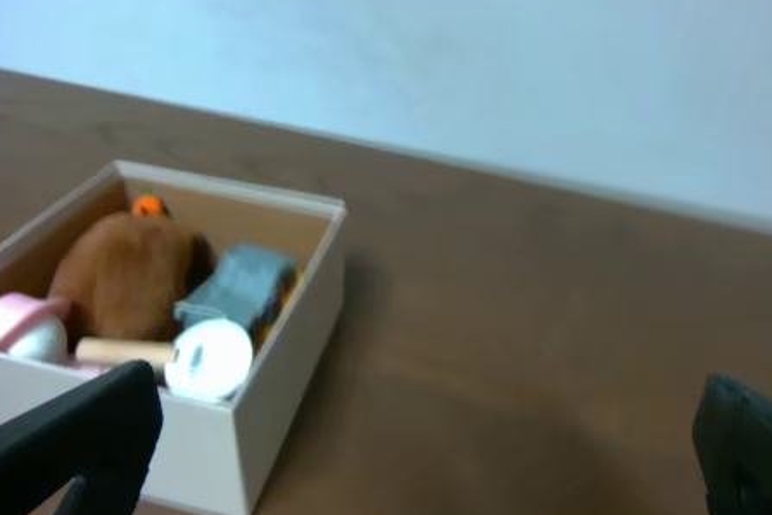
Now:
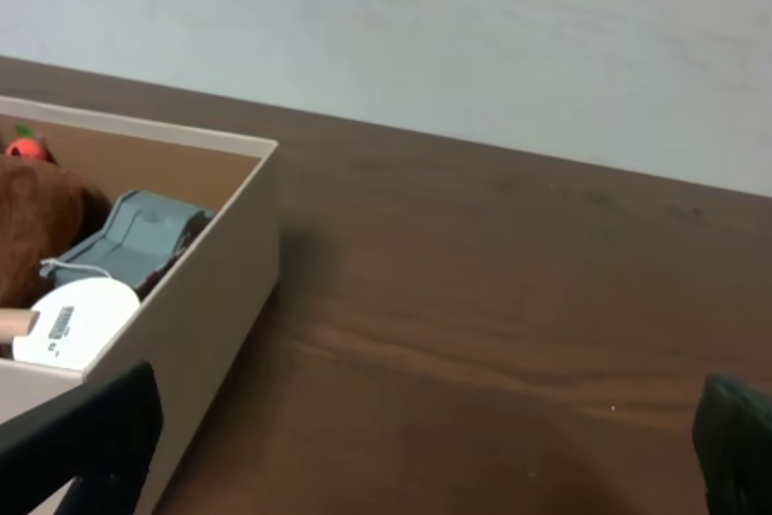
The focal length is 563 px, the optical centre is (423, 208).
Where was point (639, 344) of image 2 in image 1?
[640, 373]
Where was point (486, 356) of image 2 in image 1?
[510, 380]
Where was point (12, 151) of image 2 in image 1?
[141, 208]
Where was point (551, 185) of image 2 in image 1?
[575, 219]
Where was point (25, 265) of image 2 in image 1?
[161, 305]
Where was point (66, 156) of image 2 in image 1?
[177, 210]
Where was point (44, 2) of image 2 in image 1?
[134, 44]
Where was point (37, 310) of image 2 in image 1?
[179, 347]
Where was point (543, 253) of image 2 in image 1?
[563, 286]
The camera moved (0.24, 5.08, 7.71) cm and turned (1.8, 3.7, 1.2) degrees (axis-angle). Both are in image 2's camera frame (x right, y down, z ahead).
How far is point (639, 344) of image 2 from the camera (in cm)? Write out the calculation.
Same point in image 1: (640, 373)
Lens distortion: small
With the camera's turn undone = (640, 373) rotated by (-1.8, -3.7, -1.2) degrees = (605, 384)
Disparity in y = 384 - 344 = 40 px
Pixels from centre = 384 - 208 = 176 px
Depth = (focal length * move down - pixels from centre * move ahead) / disparity = (563 * 5.08 - 176 * 7.71) / 40 = (2860.04 - 1356.96) / 40 = 1503.08 / 40 = 37.6 cm
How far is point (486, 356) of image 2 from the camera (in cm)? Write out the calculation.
Same point in image 1: (510, 380)
Lens distortion: small
With the camera's turn undone = (510, 380) rotated by (-1.8, -3.7, -1.2) degrees = (478, 397)
Disparity in y = 397 - 356 = 41 px
Pixels from centre = 397 - 208 = 189 px
Depth = (focal length * move down - pixels from centre * move ahead) / disparity = (563 * 5.08 - 189 * 7.71) / 41 = (2860.04 - 1457.19) / 41 = 1402.85 / 41 = 34.2 cm
